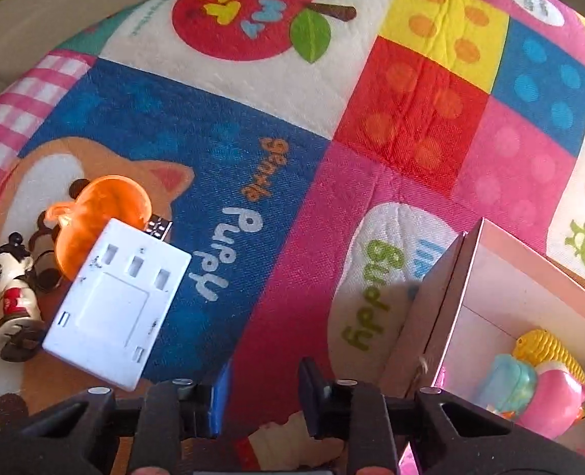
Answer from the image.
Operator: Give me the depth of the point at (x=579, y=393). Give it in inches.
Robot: 5.7 in.
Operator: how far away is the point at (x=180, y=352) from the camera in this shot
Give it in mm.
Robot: 176 mm.
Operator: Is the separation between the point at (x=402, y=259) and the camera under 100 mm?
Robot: Nope.
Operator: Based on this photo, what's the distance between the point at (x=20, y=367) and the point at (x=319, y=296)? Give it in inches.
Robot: 6.6 in.
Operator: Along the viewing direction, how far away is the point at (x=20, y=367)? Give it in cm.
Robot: 15.1 cm.
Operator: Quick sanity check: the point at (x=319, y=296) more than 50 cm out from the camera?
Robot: Nope.
